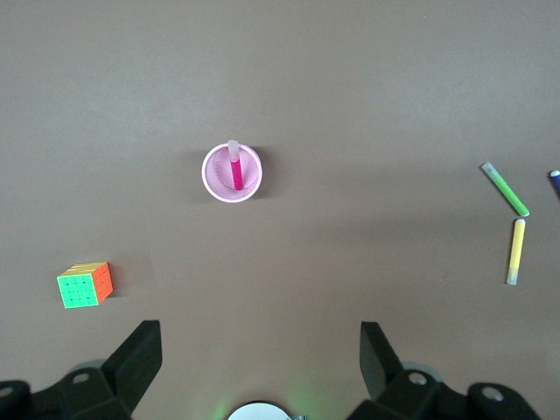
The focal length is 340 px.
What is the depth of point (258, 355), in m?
0.683
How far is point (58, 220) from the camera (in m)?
0.609
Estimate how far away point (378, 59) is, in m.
0.569
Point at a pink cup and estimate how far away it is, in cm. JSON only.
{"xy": [219, 164], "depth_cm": 59.1}
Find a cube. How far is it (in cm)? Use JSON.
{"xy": [84, 284], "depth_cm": 57.6}
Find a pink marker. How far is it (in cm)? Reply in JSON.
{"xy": [232, 144], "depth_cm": 48.3}
